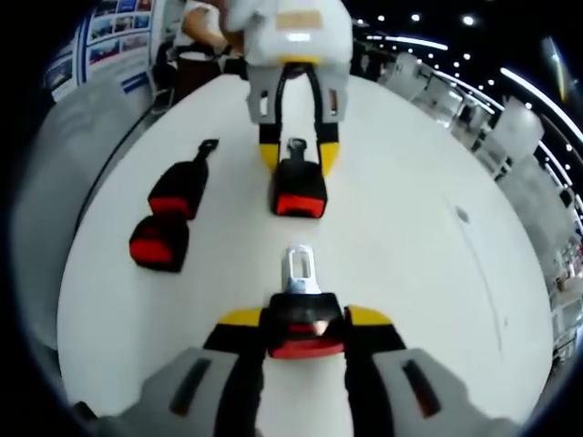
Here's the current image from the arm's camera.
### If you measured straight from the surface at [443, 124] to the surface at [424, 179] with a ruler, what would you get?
4.931 metres

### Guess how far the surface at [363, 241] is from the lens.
0.189 metres

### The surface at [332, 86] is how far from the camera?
0.142 metres

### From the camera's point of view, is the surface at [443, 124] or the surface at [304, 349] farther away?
The surface at [443, 124]

